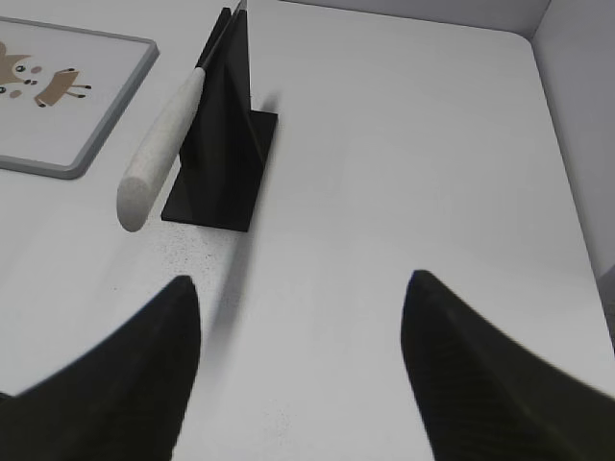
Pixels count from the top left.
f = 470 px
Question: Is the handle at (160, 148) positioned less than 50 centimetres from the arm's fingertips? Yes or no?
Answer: Yes.

